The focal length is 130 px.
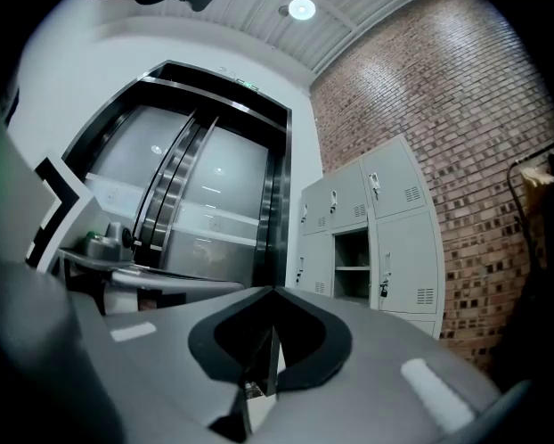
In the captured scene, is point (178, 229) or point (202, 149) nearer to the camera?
point (178, 229)

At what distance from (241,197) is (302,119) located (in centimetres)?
168.7

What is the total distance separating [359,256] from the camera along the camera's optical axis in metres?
0.888

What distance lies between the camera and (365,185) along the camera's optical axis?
0.696 meters

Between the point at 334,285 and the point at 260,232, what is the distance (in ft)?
2.405

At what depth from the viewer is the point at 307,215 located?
3.561 ft

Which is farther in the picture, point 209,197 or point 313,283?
point 209,197

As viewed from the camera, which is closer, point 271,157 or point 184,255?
point 184,255

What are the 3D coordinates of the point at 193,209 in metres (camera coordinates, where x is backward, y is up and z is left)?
(-0.946, 0.093, 0.645)

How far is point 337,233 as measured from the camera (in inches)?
31.65

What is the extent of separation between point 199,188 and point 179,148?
0.431 m

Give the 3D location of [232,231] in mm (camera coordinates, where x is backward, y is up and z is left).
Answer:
(-1072, -77, 361)

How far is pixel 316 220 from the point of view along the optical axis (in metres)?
0.986

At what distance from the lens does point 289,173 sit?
1262 millimetres

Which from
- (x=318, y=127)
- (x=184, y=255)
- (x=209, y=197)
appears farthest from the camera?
(x=318, y=127)

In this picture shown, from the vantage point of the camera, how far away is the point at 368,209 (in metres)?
0.658

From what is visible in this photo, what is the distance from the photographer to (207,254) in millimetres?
927

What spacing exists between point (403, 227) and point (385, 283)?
0.271 m

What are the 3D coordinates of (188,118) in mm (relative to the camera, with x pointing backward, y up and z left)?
(-950, 985, 844)

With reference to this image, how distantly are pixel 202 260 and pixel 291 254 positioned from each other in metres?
0.679

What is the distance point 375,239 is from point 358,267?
0.568 ft

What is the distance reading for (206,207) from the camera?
100.1 cm

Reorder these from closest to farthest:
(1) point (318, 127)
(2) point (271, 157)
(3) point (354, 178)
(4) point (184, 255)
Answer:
(3) point (354, 178) < (4) point (184, 255) < (2) point (271, 157) < (1) point (318, 127)
